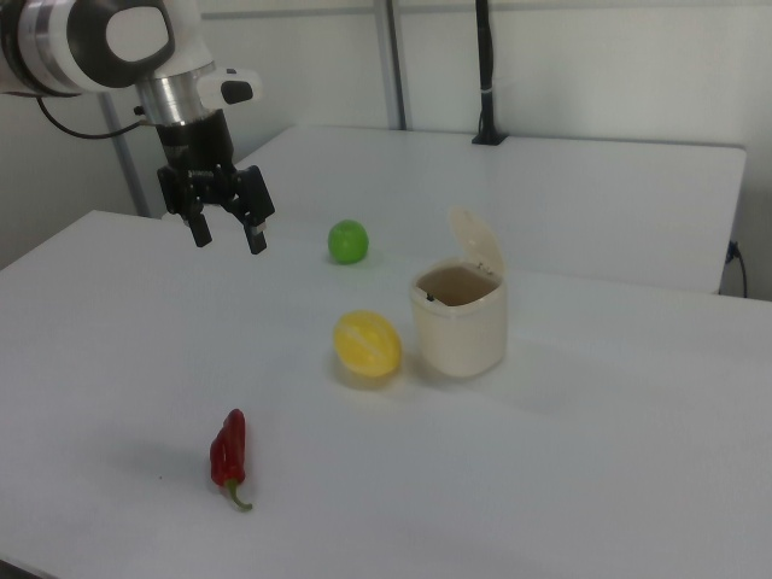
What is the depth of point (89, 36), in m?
0.648
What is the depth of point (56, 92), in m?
0.717
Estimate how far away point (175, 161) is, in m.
0.803
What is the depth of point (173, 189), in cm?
87.9
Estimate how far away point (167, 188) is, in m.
0.877
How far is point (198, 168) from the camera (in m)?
0.802
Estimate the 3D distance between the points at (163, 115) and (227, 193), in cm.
11.1
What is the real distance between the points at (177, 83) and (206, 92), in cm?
3.1
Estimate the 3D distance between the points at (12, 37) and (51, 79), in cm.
4.9
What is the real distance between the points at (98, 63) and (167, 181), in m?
0.224
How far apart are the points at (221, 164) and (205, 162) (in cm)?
1.8
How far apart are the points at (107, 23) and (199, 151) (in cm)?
17.3
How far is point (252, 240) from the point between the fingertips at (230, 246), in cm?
5.3
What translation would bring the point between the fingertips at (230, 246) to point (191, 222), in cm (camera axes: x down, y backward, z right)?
-2.9, 0.1, -4.8
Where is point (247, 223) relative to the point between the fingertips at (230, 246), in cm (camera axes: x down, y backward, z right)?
-2.3, 5.7, 3.1
